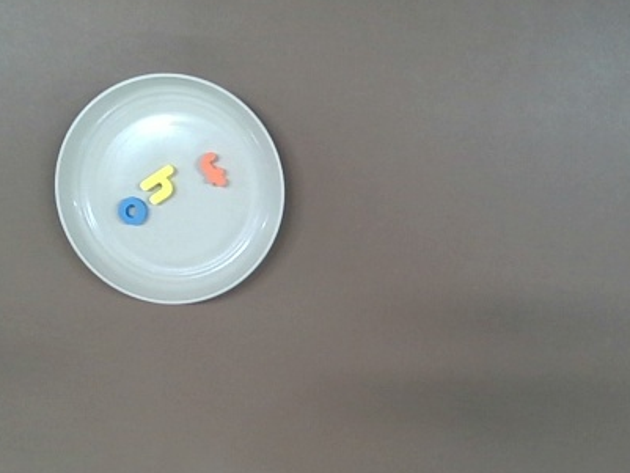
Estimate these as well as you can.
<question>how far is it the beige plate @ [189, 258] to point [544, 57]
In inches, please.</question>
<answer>approx 14.1 inches</answer>
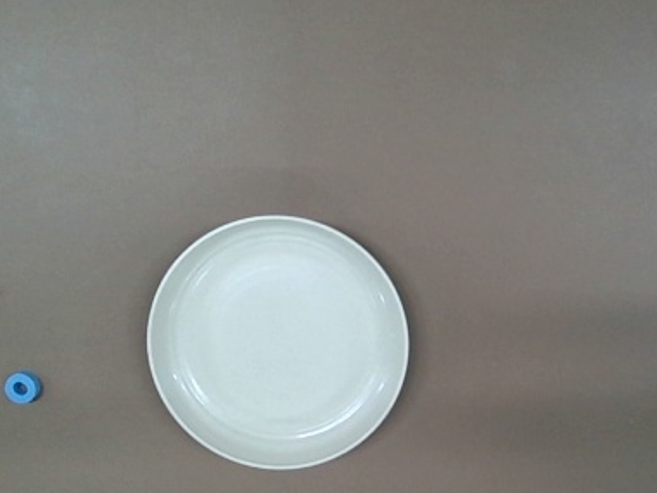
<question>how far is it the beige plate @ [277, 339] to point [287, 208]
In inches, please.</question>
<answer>approx 4.0 inches</answer>
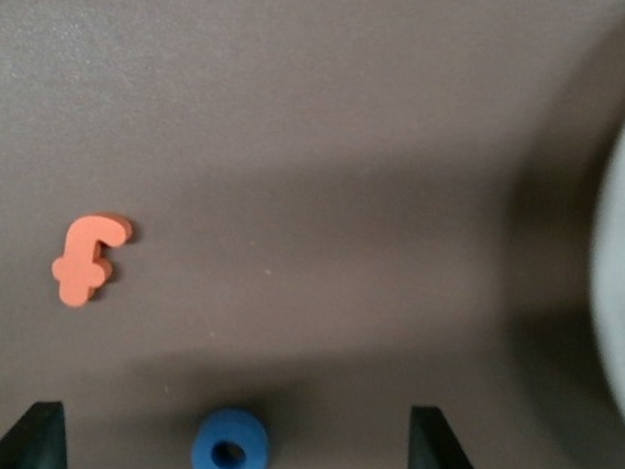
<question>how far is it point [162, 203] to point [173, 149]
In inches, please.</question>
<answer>approx 0.7 inches</answer>
